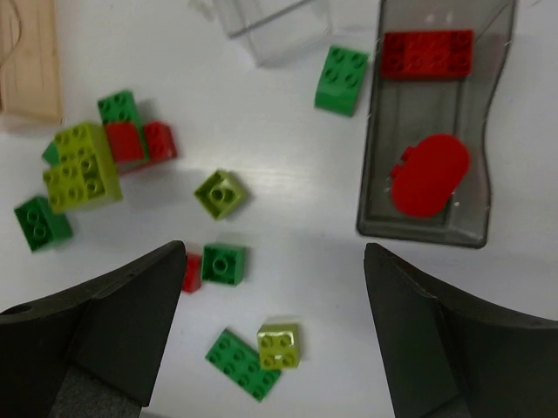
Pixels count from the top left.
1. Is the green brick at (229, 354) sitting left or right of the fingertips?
Left.
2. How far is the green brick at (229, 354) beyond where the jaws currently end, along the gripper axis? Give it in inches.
About 0.5 inches.
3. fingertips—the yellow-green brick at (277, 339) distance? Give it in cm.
About 16.2 centimetres.
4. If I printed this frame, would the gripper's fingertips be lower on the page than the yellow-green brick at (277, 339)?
No.
